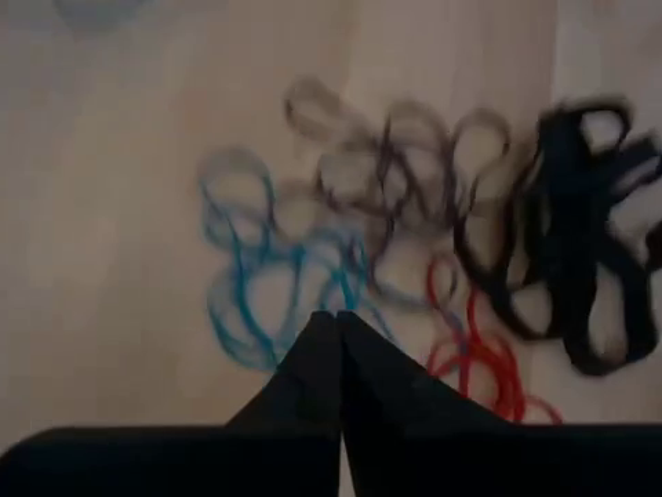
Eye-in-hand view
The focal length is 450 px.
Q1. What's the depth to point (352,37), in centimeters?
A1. about 25.3 cm

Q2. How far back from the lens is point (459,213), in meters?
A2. about 0.240 m

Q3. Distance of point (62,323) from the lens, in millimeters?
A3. about 178 mm

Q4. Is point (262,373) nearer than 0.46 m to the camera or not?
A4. yes

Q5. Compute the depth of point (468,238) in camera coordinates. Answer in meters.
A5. about 0.237 m

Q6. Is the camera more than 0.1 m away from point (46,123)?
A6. yes

